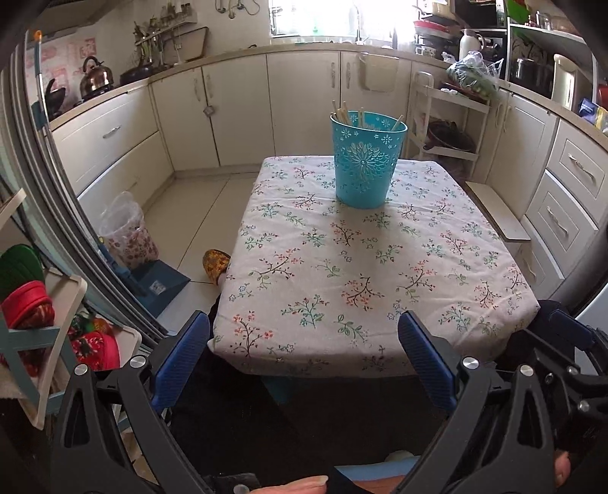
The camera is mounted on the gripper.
What is the distance between the camera and the tablecloth near column 361, row 266? Give it in cm. No need to be exact. Use a full sentence.
The tablecloth near column 361, row 266 sits 33 cm from the camera.
Give me the difference in range between the spot at pixel column 328, row 253 and the floral-clothed table near column 380, row 304, the first being farther. Give it in cm. No need to be exact. Use a full sentence.
Relative to the camera, the spot at pixel column 328, row 253 is deeper than the floral-clothed table near column 380, row 304 by 7 cm.
Between the floral-clothed table near column 380, row 304 and the blue basket near column 366, row 160, what's the distance? Give it in cm. No need to be exact. Use a full sentence.
Measured in 3D, the distance from the floral-clothed table near column 380, row 304 to the blue basket near column 366, row 160 is 22 cm.
What's the depth to the blue basket near column 366, row 160? Give it in cm. No need to be exact. Use a full sentence.
From where the picture was taken, the blue basket near column 366, row 160 is about 35 cm away.
What depth would a depth sensor at the camera report for the spot at pixel column 415, row 137? Give it in cm. No need to be exact. Use a full sentence.
From the viewpoint of this photo, the spot at pixel column 415, row 137 is 100 cm away.
Distance of the tablecloth near column 361, row 266 relative to the spot at pixel column 132, row 320? Give it in cm. No need to be exact. Use a full sentence.
Taking depth into account, the spot at pixel column 132, row 320 and the tablecloth near column 361, row 266 are 63 cm apart.
How far away from the viewer does the spot at pixel column 280, row 265 sit? Give it in cm. No need to be exact. Use a full sentence.
The camera sees the spot at pixel column 280, row 265 at a depth of 33 cm.
